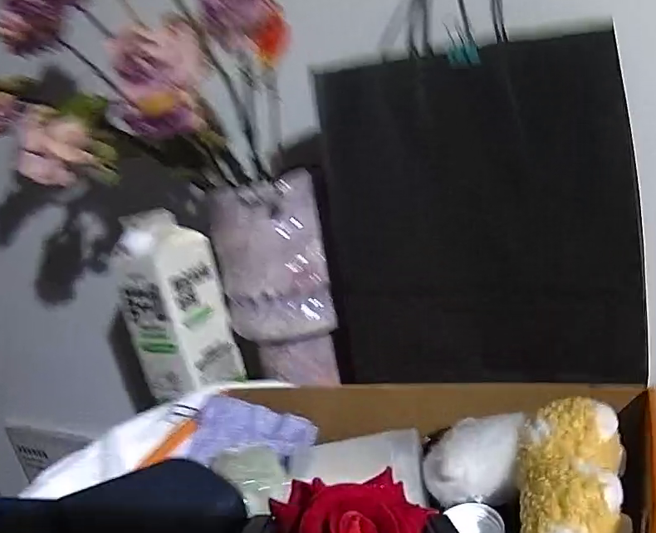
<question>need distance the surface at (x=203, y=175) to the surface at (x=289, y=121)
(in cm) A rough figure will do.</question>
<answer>11 cm</answer>
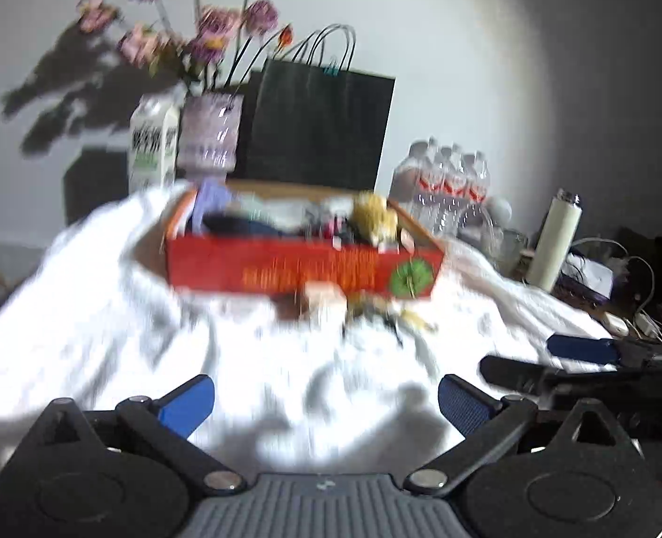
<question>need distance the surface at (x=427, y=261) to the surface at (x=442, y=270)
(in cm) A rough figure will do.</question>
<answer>12 cm</answer>
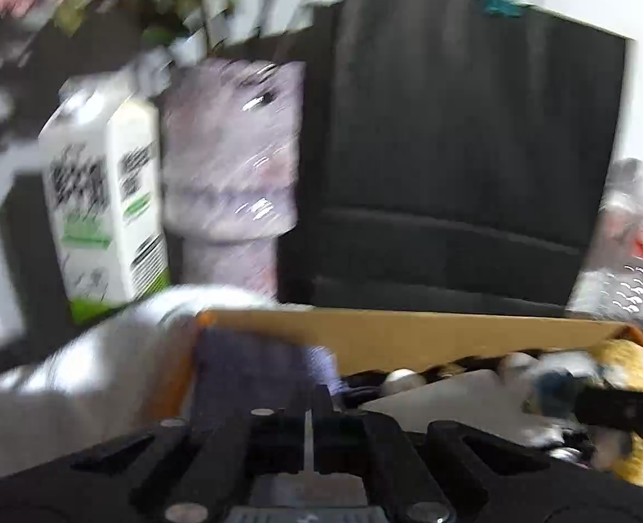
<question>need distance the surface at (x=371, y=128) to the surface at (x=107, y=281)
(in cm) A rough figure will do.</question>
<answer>24 cm</answer>
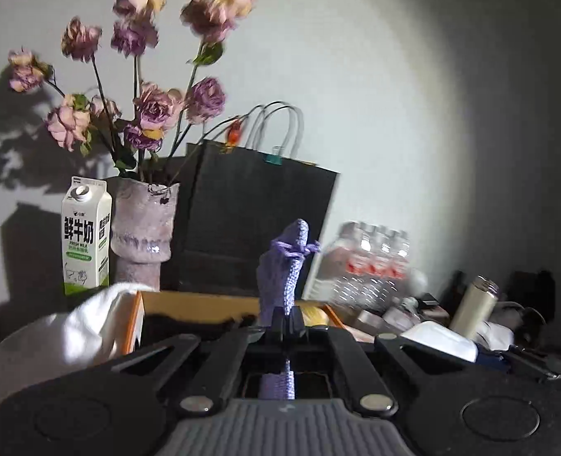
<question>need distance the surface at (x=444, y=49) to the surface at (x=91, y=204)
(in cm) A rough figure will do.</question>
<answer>84 cm</answer>
